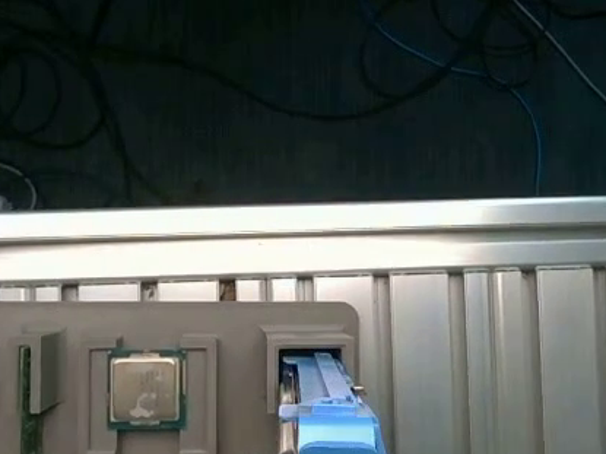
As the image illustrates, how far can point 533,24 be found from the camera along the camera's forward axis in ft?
3.909

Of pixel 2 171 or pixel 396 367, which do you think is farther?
pixel 2 171

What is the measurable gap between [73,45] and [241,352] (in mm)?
1031

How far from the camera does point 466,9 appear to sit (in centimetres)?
118.6

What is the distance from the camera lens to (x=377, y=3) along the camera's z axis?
3.856 ft

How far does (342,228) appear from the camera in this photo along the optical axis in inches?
11.88

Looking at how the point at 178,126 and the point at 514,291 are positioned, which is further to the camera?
the point at 178,126

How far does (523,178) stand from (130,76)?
2.617 ft

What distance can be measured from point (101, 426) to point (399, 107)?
992mm

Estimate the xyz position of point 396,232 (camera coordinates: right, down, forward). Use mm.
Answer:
(49, 3, 304)

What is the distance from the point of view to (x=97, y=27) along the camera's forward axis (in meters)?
1.138

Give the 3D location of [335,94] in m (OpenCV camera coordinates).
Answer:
(0.063, -0.259, 1.153)

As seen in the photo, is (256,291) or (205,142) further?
(205,142)

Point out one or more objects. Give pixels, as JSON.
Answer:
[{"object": "disk", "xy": [321, 387]}]

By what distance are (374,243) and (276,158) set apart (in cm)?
84.6

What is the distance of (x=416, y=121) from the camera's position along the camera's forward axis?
115.8 cm

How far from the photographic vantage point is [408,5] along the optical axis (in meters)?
1.180

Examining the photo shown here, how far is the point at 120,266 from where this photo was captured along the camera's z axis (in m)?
0.293
